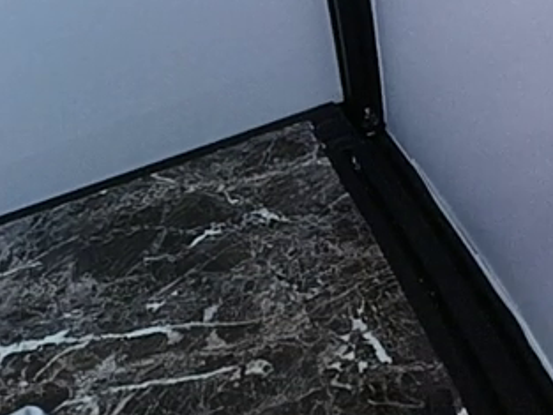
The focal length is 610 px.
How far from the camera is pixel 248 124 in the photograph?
552mm

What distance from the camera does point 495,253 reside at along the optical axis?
40.3 centimetres

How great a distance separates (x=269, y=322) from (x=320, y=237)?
0.077 metres

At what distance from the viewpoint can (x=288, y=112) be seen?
0.557 m

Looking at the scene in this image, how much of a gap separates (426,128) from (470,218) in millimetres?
80

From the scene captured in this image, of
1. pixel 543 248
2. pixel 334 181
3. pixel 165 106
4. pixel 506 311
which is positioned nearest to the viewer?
pixel 543 248

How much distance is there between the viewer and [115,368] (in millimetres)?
382

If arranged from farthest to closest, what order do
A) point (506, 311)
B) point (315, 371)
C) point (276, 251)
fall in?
point (276, 251)
point (506, 311)
point (315, 371)

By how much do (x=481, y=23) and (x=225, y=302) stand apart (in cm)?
24.0

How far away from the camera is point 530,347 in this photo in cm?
36.5

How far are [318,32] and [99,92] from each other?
7.77 inches

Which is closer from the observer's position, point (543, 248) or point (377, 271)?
point (543, 248)

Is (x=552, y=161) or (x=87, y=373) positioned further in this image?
(x=87, y=373)

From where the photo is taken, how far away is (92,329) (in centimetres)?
40.7

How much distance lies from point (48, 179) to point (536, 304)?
1.367ft

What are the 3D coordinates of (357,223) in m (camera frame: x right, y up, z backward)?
(0.059, -0.012, -0.436)

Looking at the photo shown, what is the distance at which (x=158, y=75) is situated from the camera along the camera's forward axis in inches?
19.41

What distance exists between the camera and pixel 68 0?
1.402 feet

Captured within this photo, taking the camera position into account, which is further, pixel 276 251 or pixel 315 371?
pixel 276 251

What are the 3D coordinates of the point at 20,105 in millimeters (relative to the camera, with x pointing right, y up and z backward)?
(-213, 85, -469)

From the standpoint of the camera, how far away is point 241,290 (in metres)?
0.412

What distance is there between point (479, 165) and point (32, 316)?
33.6 cm

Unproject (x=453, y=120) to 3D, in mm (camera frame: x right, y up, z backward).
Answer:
(125, 58, -411)
